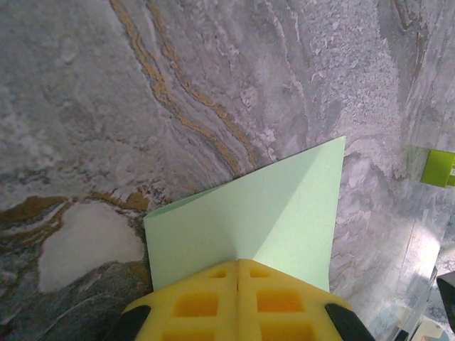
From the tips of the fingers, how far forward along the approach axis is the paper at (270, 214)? 1.5 cm
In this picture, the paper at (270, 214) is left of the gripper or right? Right
